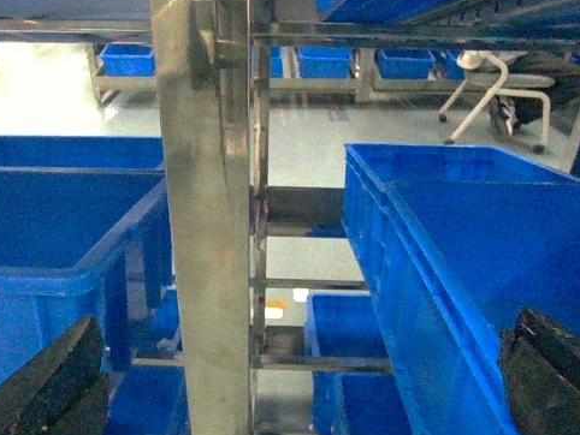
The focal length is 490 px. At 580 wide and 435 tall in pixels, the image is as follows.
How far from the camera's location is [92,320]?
0.306 feet

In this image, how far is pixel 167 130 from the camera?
0.212 meters

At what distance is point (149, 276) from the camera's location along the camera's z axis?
0.562 metres

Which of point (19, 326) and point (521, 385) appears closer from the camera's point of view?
point (521, 385)

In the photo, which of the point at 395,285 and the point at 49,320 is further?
the point at 395,285

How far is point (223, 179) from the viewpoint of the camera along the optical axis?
219 millimetres

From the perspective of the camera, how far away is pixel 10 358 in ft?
1.231

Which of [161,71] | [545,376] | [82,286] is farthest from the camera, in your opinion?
[82,286]

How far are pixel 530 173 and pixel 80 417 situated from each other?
3.085 ft

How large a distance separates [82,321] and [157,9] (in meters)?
0.147

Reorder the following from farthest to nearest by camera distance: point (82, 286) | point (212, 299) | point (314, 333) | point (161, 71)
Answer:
1. point (314, 333)
2. point (82, 286)
3. point (212, 299)
4. point (161, 71)

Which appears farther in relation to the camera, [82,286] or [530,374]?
[82,286]

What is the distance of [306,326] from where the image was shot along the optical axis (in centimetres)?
113.7

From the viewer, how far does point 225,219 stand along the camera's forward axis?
228mm

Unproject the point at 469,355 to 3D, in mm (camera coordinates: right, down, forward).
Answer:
(121, 94, 334)

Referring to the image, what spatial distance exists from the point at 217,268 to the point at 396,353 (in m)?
0.356

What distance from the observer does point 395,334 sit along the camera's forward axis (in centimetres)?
55.9

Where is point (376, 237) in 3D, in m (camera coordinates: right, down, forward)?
(0.116, 0.027, 0.671)

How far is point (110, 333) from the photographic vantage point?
0.419 metres

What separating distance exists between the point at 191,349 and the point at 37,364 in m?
0.191

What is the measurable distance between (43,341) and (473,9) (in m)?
0.504

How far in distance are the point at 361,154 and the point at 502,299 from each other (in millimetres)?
431

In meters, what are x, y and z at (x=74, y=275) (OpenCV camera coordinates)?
(-0.157, 0.042, 0.344)
